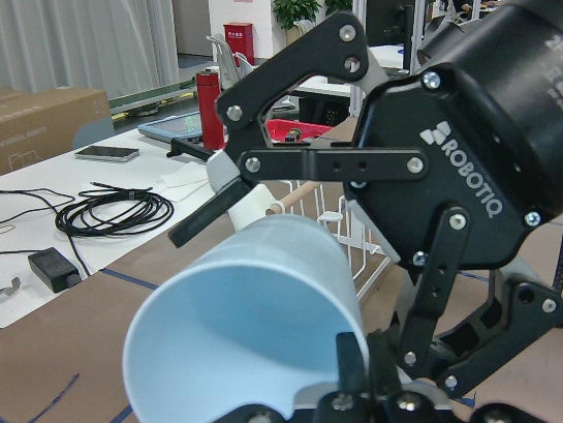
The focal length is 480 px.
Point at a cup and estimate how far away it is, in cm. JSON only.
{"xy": [240, 331], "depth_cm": 21.1}
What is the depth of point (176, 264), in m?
0.743
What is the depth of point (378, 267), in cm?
73.6
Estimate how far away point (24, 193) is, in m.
1.133
